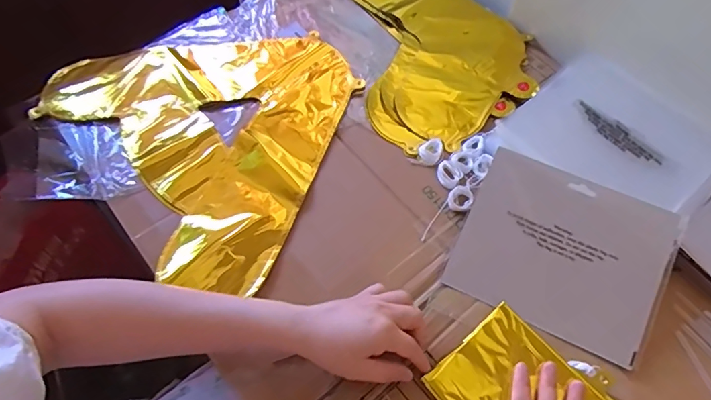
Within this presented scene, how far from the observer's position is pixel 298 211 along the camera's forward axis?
51.4 cm

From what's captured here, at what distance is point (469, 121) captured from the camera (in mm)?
589

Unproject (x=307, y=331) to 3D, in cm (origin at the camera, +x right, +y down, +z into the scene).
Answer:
(-3.9, 10.8, 39.0)

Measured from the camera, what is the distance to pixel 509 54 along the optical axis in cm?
66.5

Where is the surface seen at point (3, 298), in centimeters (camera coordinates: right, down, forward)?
(-26.1, 7.3, 35.3)

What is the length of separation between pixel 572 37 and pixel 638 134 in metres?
0.168

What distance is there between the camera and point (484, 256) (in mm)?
496

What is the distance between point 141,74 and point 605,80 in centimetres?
59.6

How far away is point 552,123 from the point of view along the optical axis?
1.875 feet

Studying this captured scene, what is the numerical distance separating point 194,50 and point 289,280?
353mm

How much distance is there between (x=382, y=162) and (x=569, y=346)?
27.5cm

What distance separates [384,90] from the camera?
1.986ft

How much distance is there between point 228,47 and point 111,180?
0.793ft

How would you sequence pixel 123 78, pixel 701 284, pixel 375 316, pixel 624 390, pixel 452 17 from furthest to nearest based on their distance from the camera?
pixel 452 17 > pixel 123 78 > pixel 701 284 > pixel 624 390 > pixel 375 316

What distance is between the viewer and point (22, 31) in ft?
2.799

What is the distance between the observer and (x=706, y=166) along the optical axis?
55.1 cm

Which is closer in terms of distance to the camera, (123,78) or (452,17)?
(123,78)

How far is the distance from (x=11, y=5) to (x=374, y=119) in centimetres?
68.9

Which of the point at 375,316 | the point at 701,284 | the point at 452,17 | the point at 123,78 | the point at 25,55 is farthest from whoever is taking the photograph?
the point at 25,55

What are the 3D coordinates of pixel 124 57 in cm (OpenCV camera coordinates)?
(-29.9, -18.4, 61.5)

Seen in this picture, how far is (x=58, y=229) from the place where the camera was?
3.260 feet

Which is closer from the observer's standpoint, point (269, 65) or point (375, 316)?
point (375, 316)

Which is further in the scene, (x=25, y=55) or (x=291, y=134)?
(x=25, y=55)
